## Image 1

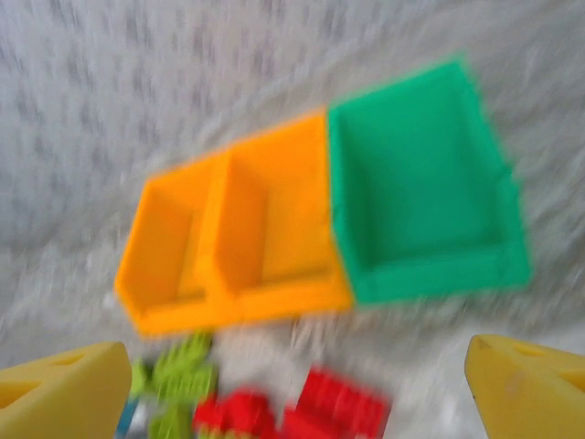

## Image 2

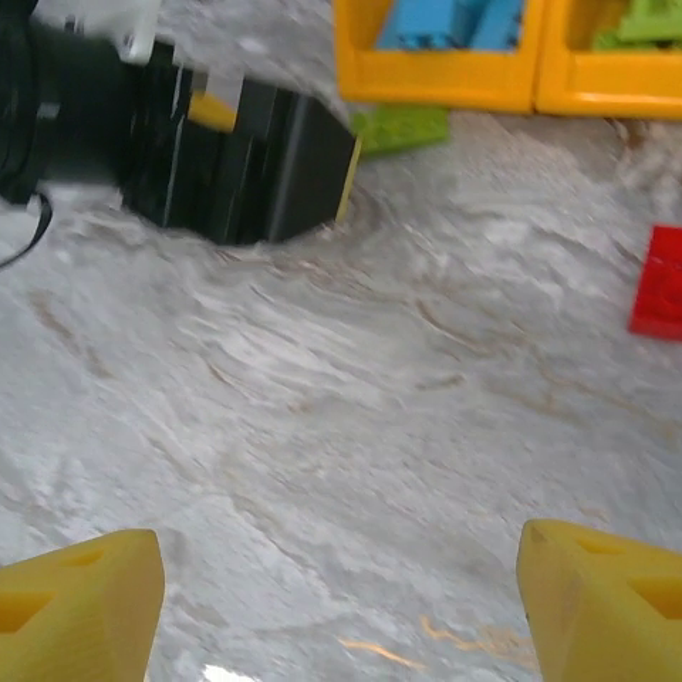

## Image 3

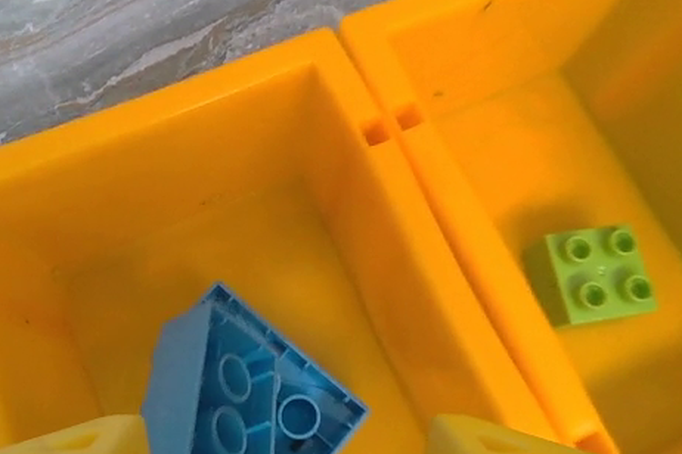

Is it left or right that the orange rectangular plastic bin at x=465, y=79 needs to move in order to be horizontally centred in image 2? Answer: Left.
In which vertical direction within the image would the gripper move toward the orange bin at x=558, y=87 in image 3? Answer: Up.
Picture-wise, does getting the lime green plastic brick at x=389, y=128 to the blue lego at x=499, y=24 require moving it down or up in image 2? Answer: Up.
